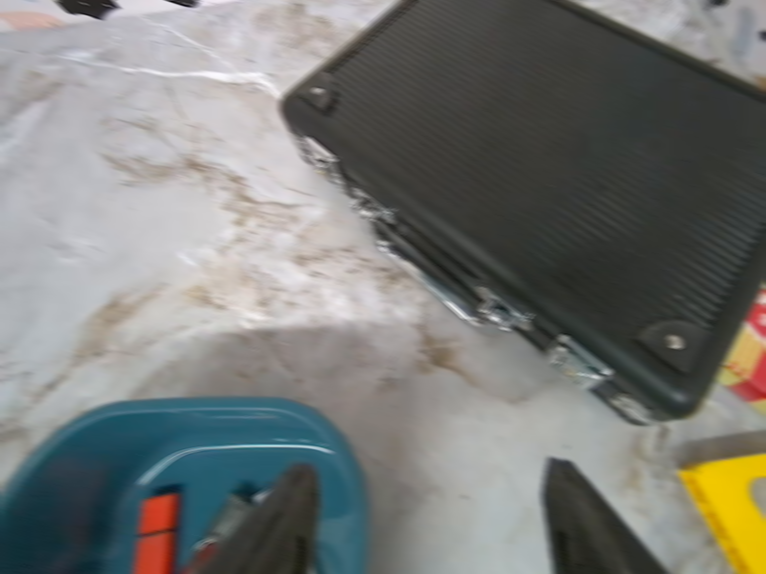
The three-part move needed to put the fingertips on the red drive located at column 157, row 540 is 14.7 centimetres to the left, 12.7 centimetres down and 5.8 centimetres forward.
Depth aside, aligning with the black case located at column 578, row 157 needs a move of 8.3 centimetres to the right and 3.7 centimetres up.
